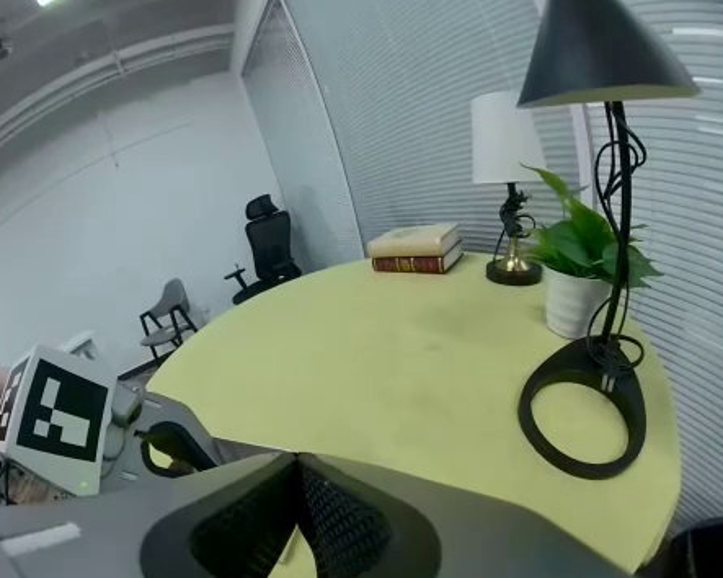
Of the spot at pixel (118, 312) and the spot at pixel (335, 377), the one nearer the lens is the spot at pixel (335, 377).
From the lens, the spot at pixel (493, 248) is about 0.847 m away.
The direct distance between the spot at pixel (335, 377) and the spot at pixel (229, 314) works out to 0.540 m.
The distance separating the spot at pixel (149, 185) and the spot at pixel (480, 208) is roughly 2.560 m.
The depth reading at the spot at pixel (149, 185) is 1.695 m.
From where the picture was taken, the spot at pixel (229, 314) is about 0.712 m away.
